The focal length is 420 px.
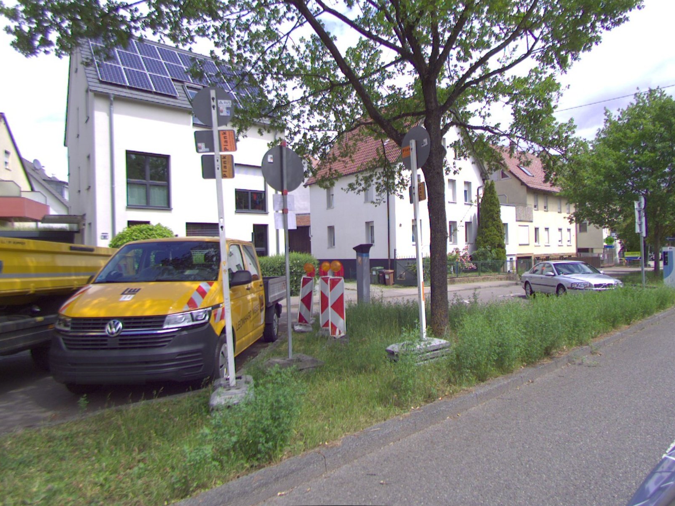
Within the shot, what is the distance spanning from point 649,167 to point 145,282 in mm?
31378

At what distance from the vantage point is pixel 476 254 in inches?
1160

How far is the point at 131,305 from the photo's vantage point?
455 centimetres

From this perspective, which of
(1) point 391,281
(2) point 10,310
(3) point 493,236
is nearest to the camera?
(2) point 10,310

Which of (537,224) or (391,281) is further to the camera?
(537,224)

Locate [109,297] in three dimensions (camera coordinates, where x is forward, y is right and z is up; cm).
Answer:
(469, -254, -48)

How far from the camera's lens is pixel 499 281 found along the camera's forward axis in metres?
25.8

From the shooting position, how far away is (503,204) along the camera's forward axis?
109 feet

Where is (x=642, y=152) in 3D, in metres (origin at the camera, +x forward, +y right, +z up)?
(21.65, 15.92, 5.05)

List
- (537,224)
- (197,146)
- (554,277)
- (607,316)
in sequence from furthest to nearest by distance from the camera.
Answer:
(537,224), (554,277), (607,316), (197,146)

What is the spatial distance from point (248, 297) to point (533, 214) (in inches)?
1390

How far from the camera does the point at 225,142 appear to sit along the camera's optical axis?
4428 millimetres

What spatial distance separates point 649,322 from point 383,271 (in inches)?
694

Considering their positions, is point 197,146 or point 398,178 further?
point 398,178

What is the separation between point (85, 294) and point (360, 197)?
24.9 metres

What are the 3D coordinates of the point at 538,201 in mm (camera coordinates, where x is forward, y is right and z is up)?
(38039, 18378, 4536)

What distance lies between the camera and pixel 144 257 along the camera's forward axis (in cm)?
652

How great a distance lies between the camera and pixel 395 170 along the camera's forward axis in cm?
1180

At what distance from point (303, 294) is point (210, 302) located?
2326 mm

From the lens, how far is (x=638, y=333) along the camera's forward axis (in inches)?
305

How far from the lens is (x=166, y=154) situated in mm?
18079

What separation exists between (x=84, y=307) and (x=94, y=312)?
0.54 feet
